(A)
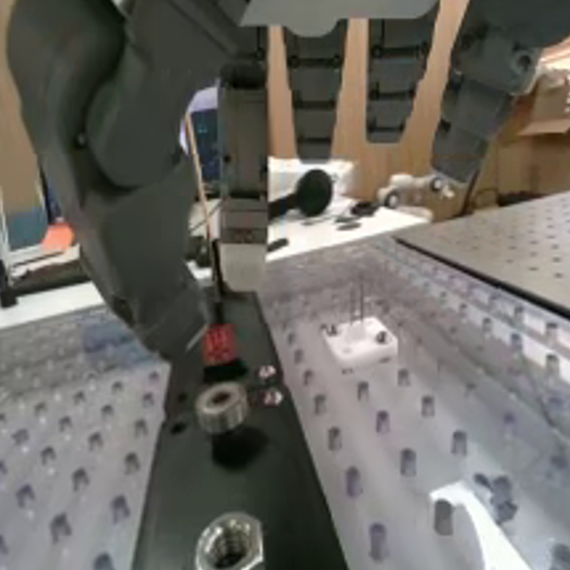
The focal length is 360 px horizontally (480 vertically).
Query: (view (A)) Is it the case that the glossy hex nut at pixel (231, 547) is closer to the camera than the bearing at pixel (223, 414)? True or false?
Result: true
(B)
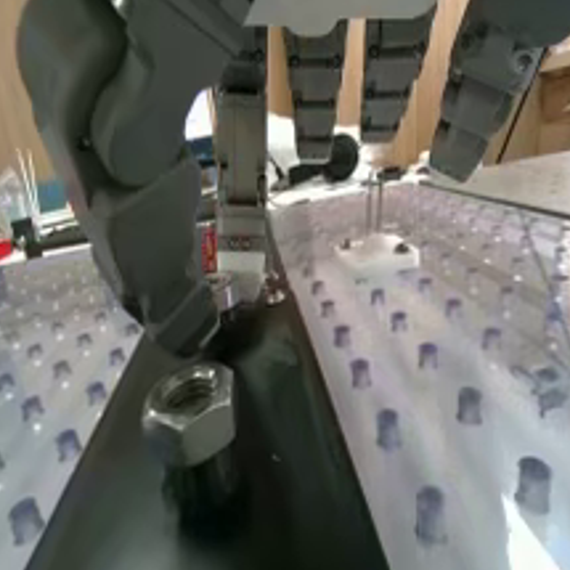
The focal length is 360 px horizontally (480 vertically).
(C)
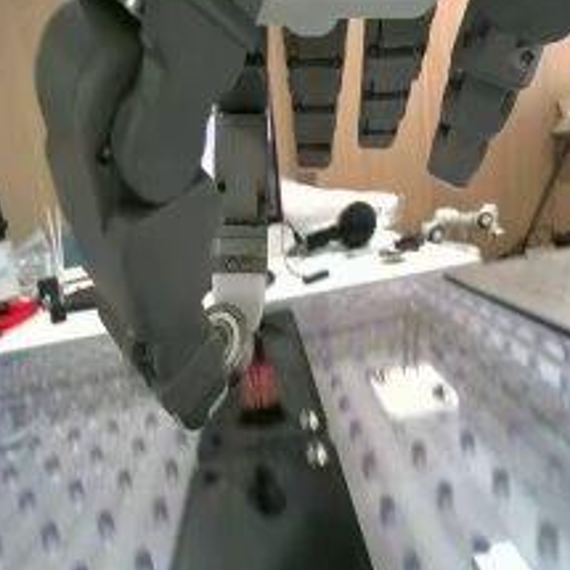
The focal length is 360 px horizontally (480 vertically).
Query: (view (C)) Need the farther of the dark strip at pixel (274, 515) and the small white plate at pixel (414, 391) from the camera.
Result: small white plate
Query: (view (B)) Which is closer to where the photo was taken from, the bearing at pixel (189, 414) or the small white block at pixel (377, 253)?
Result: bearing
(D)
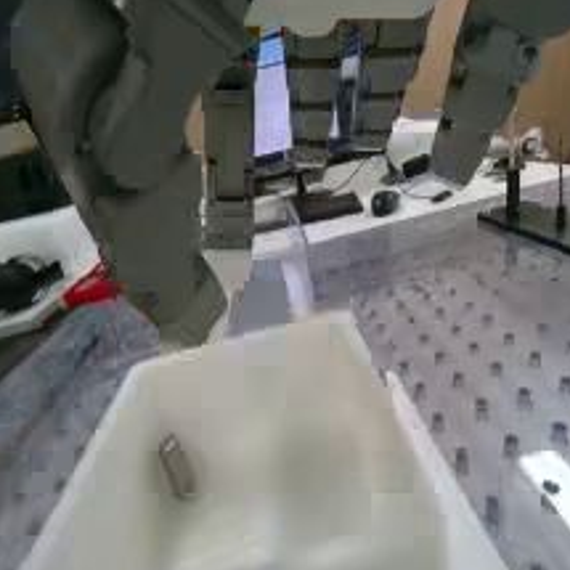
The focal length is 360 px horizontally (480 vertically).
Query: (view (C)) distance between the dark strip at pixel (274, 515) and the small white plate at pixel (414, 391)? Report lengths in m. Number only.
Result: 0.10
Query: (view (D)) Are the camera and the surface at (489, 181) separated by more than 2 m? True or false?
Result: false
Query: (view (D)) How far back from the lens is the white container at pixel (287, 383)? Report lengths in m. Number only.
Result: 0.18
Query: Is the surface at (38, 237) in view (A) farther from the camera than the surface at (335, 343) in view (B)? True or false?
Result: true
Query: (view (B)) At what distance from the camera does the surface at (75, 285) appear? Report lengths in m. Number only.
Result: 0.28
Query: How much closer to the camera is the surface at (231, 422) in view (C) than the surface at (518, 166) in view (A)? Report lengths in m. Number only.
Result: 2.63
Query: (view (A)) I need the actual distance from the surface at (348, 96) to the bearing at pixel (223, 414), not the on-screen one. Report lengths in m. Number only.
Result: 2.66
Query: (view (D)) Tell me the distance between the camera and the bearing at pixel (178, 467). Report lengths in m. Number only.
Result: 0.17
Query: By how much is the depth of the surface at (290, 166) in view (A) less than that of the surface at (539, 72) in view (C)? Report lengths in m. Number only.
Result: 1.54
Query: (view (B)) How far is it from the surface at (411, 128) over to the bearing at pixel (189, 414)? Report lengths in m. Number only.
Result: 2.81
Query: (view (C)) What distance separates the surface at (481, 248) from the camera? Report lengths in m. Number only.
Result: 2.78
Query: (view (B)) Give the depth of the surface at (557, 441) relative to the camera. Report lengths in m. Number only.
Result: 0.09
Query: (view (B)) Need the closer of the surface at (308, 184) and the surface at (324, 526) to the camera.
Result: surface at (324, 526)
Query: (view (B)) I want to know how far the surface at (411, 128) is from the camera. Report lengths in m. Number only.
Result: 2.58
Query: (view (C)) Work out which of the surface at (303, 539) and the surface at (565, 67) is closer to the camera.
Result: surface at (303, 539)
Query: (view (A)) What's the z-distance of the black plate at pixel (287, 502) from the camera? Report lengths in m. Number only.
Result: 0.13
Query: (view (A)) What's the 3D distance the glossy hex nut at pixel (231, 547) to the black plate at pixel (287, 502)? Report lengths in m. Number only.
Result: 0.03
